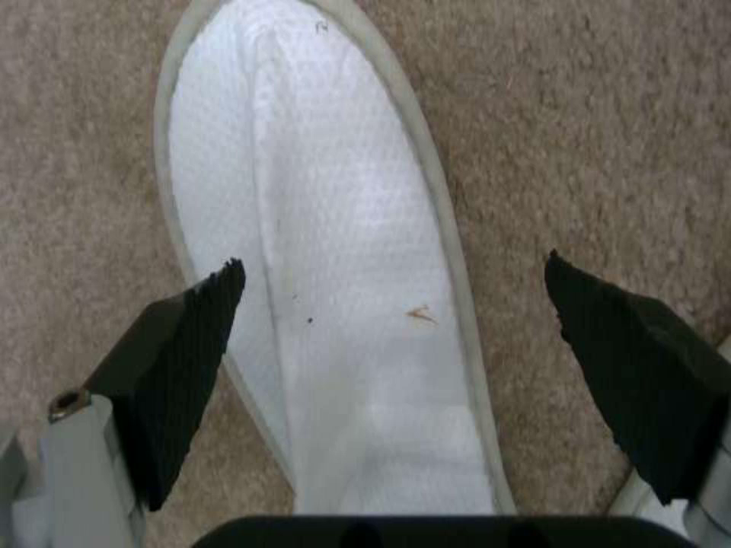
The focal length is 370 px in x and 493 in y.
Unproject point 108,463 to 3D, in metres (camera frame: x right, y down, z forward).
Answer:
(-0.043, 0.023, 0.061)

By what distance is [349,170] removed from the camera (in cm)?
12.5

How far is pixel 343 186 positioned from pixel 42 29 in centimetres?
14.8

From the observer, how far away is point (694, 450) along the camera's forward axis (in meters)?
0.074

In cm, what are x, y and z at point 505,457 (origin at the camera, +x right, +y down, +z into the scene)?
(6.2, 6.0, 16.3)

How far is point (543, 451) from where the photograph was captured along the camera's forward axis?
0.159 meters

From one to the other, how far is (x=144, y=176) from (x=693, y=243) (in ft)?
0.725

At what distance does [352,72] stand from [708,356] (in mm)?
107

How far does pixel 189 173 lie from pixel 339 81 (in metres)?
0.064

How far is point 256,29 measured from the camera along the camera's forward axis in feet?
0.389

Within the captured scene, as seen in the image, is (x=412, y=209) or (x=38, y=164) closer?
(x=412, y=209)

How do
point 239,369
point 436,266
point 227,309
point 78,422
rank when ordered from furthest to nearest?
point 239,369, point 436,266, point 227,309, point 78,422

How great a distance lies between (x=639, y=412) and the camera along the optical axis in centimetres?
8.6

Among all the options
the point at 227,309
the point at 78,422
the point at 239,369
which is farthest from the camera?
the point at 239,369

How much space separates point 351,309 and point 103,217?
130 millimetres

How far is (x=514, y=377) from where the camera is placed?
0.510 feet

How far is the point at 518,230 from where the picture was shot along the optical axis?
5.61 inches

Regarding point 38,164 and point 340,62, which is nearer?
point 340,62

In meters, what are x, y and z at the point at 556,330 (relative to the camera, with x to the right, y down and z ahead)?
(0.076, 0.017, 0.148)

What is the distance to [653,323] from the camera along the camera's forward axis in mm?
85

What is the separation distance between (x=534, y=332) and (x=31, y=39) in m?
0.235

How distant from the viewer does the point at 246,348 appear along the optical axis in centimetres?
16.1
